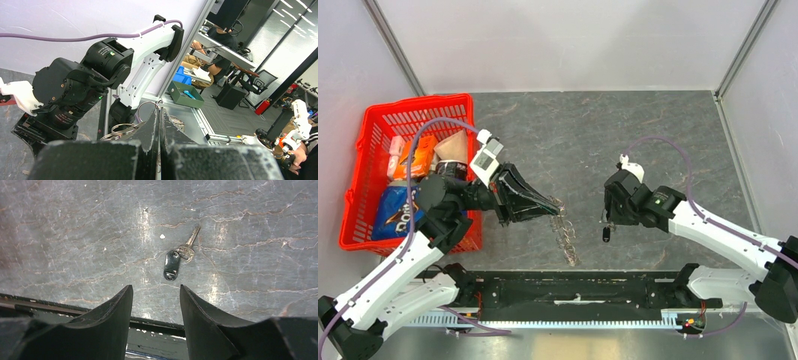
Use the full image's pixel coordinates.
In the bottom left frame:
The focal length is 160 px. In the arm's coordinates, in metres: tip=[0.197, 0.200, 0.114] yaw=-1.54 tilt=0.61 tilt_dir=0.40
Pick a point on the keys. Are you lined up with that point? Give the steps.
Keys: pixel (171, 265)
Where the gripper would land if lowered straight down: (173, 261)
Gap right in the picture ≈ -0.002 m
Gap up in the picture ≈ -0.007 m
Picture right, in the arm's axes = (cos(yaw), sin(yaw)) = (cos(-1.54), sin(-1.54)) = (0.031, -1.000)
Picture up, in the arm's axes = (-sin(yaw), cos(yaw)) = (1.000, 0.031)
Move = gap right × picture right + gap up × picture up = -0.002 × (0.031, -1.000) + (-0.007) × (1.000, 0.031) = (-0.007, 0.002) m
Target = tip + move = (0.197, 0.200) + (-0.007, 0.002) = (0.190, 0.202) m
Distance to move = √((-0.007)² + 0.002²) = 0.007 m
Lined up (within 0.02 m)? 0.007 < 0.02, so yes
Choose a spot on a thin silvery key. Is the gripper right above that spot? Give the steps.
Thin silvery key: pixel (189, 245)
Where the gripper would land if lowered straight down: (173, 261)
Gap right in the picture ≈ 0.023 m
Gap up in the picture ≈ 0.024 m
Picture right, in the arm's axes = (cos(yaw), sin(yaw)) = (cos(-1.54), sin(-1.54)) = (0.031, -1.000)
Picture up, in the arm's axes = (-sin(yaw), cos(yaw)) = (1.000, 0.031)
Move = gap right × picture right + gap up × picture up = 0.023 × (0.031, -1.000) + 0.024 × (1.000, 0.031) = (0.025, -0.022) m
Target = tip + move = (0.197, 0.200) + (0.025, -0.022) = (0.222, 0.178) m
Distance to move = √(0.025² + (-0.022)²) = 0.033 m
Lined up (within 0.02 m)? 0.033 ≥ 0.02, so no
